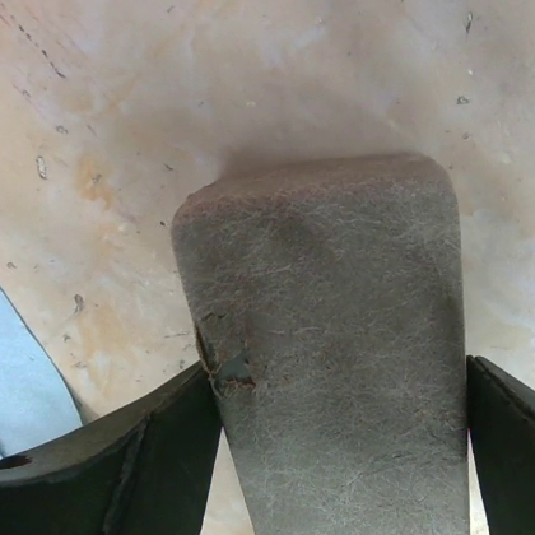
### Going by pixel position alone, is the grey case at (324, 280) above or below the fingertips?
above

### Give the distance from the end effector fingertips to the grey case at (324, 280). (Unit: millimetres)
44 millimetres

